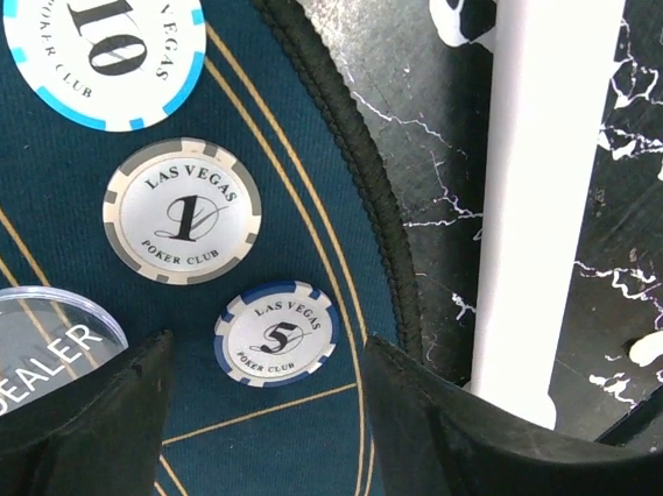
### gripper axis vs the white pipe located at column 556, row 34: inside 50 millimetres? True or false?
False.

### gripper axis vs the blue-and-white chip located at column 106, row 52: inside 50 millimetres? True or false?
False.

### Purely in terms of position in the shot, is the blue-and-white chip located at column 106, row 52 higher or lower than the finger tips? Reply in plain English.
The blue-and-white chip located at column 106, row 52 is higher in the shot.

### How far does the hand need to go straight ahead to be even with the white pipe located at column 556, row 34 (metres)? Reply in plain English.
Along where the gripper points, the separation between its tips and the white pipe located at column 556, row 34 is 0.030 metres.

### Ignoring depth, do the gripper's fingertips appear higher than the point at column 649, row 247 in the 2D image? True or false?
False.

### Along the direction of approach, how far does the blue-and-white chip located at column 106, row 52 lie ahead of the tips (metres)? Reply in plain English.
Only counting the approach direction, the blue-and-white chip located at column 106, row 52 is forward of the fingertip plane by 0.024 metres.

